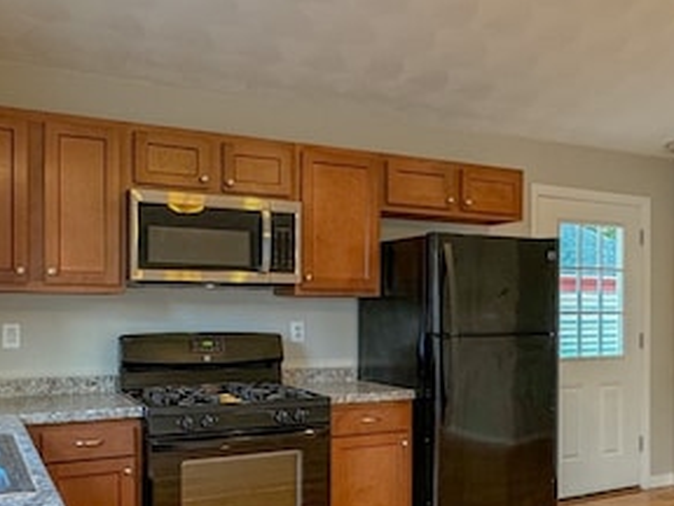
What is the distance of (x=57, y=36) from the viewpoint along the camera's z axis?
10.8ft

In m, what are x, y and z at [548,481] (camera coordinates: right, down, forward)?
(1.10, 1.19, 3.69)

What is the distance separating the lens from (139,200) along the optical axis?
3266 millimetres

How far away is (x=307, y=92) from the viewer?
3.95m

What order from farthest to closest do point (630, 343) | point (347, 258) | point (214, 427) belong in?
point (630, 343) > point (347, 258) > point (214, 427)

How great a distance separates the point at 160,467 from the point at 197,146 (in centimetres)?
140

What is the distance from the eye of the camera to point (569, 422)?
464 cm

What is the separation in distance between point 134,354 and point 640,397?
3.38 m

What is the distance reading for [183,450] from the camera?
2997 millimetres

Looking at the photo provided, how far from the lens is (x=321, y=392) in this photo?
3479 millimetres

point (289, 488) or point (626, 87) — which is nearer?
point (289, 488)

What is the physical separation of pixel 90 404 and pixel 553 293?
225 centimetres

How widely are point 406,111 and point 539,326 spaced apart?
4.64 feet

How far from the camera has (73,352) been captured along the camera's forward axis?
3.53 metres

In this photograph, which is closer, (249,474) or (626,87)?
(249,474)

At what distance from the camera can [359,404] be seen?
3411 millimetres

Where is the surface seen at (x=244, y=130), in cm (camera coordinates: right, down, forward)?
(-45, -61, 391)

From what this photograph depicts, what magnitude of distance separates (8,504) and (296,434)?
1.75m

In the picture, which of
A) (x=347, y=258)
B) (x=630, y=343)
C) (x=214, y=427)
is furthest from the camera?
(x=630, y=343)

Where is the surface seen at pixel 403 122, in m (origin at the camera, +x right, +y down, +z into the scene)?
(0.39, -0.72, 4.29)

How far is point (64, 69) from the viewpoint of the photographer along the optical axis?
3.58 meters

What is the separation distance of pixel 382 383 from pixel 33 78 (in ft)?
7.05
